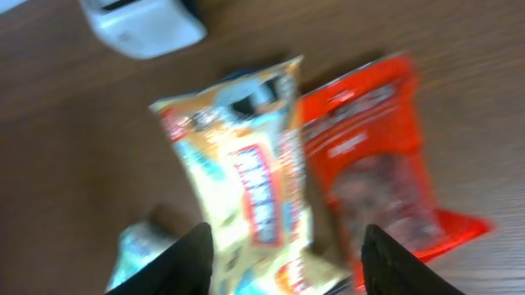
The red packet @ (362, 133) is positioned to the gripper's right.
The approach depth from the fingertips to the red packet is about sixteen centimetres.
